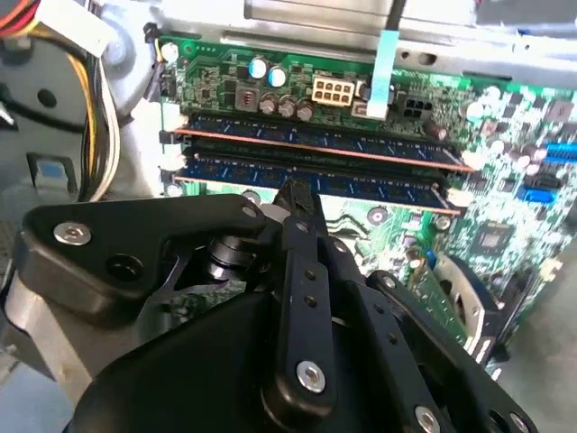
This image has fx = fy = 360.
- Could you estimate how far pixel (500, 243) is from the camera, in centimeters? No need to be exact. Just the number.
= 22
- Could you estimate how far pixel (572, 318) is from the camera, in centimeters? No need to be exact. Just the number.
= 21
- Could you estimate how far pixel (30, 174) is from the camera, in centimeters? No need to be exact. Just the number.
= 21
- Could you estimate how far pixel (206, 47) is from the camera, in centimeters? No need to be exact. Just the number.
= 17
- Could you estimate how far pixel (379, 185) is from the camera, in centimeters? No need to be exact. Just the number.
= 18
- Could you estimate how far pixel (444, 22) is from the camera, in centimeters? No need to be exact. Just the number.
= 17
